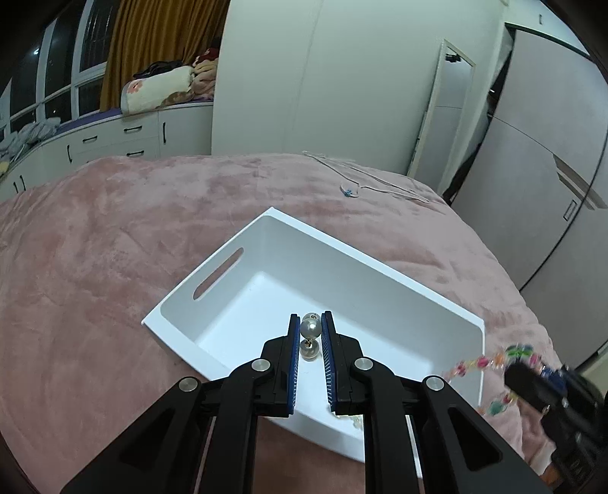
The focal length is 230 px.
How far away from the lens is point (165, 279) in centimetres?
26.9

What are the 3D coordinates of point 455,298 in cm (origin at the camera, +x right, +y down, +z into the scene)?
(26.0, 6.4, 34.5)

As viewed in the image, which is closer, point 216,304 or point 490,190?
point 216,304

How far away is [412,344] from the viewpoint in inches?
10.43

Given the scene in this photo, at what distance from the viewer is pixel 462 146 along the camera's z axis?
1.34 m

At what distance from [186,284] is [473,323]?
292 millimetres

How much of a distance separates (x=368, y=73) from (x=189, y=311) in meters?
1.29

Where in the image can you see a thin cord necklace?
(380, 182)

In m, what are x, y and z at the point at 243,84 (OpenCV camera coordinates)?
(-0.275, -0.778, 0.773)

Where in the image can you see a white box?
(418, 296)

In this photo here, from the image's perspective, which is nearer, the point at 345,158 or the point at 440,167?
the point at 345,158

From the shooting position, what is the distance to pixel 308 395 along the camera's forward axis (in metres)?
0.22

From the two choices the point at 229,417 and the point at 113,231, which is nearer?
the point at 229,417

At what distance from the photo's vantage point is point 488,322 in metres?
0.32

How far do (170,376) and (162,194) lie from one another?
0.34 metres

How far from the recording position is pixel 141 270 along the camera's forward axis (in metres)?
0.26

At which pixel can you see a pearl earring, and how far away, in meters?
[310,330], 0.111 meters

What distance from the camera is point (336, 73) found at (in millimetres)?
848

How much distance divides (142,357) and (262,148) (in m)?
1.08

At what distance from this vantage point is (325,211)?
0.43 meters

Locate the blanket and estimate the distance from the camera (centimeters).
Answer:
(114,246), 26.0 centimeters
